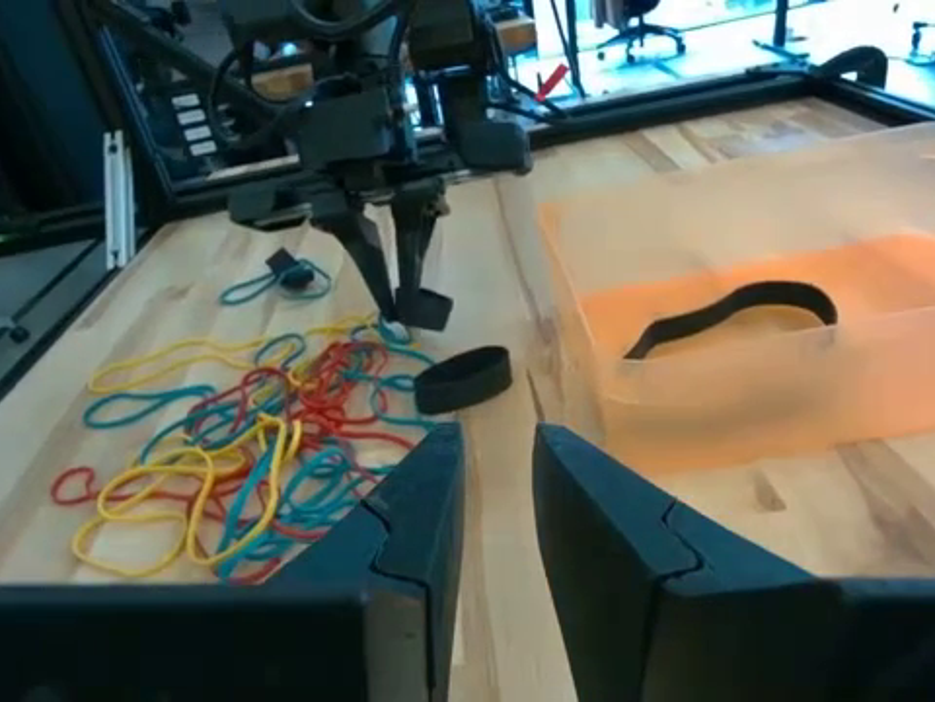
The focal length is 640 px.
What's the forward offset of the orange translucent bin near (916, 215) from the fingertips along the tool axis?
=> 29.9 cm more.
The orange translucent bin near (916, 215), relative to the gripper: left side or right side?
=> Should be right.
